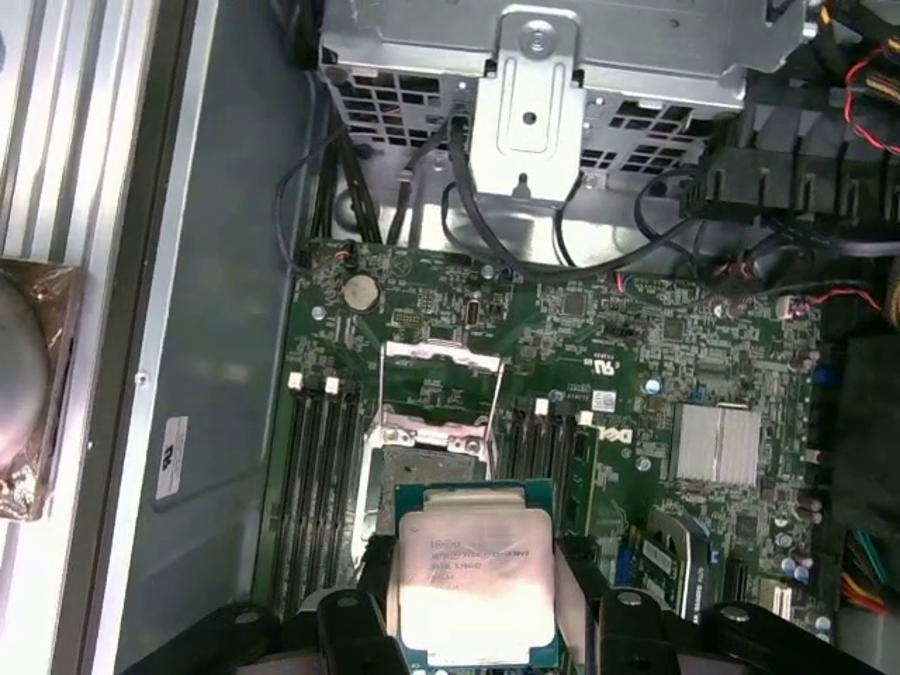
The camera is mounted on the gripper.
Q: If someone blew on the finned silver heatsink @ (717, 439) from the side facing the middle of the photo, which way would it drift in the image, right or left?
[A] left
[B] right
A: B
Q: Would it be wrong to say the finned silver heatsink is in the right half of the picture?
[A] no
[B] yes
A: A
